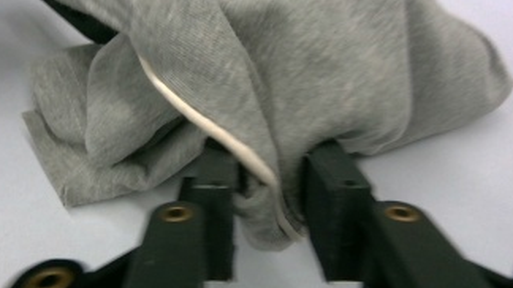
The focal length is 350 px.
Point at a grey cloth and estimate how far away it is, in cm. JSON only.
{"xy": [315, 65], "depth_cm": 9.1}
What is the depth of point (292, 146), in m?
0.09
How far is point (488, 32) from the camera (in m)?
0.24
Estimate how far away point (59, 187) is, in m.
0.15
